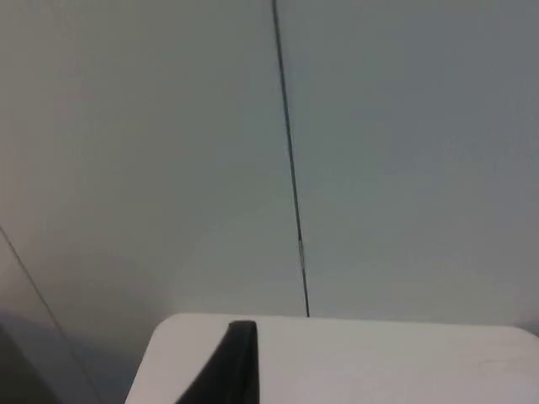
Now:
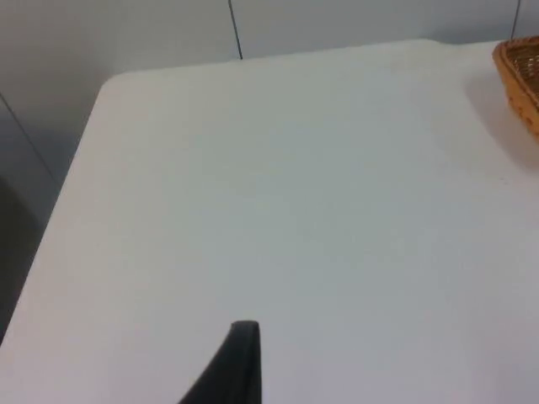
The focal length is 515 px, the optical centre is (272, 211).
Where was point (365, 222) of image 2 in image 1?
out of view
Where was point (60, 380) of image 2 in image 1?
out of view
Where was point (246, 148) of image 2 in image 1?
out of view
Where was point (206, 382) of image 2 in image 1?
on the gripper
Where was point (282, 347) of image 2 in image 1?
out of view
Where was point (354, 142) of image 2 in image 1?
out of view
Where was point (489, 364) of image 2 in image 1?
out of view
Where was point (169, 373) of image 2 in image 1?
out of view
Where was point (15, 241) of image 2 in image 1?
out of view
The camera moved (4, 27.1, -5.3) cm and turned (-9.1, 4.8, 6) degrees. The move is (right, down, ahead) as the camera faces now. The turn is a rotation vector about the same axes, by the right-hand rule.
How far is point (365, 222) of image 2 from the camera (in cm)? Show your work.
In image 1: out of view, so can't triangulate
Depth: about 51.3 cm
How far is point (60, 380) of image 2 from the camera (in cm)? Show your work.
In image 1: out of view, so can't triangulate
Depth: about 42.4 cm
